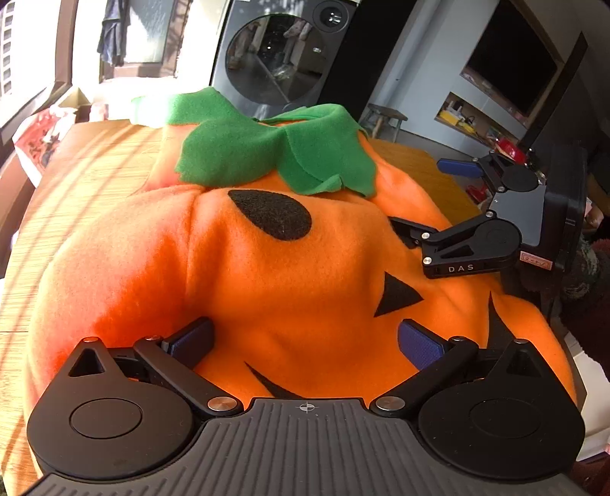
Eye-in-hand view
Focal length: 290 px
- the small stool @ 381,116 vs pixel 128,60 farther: the small stool @ 381,116
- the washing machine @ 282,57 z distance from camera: 1.281 m
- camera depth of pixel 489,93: 1.938 m
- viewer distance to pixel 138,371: 0.077 m
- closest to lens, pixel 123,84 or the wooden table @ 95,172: the wooden table @ 95,172
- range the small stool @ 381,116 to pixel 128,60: 1.645 m
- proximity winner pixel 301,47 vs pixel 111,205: pixel 111,205
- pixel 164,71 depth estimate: 1.215 m
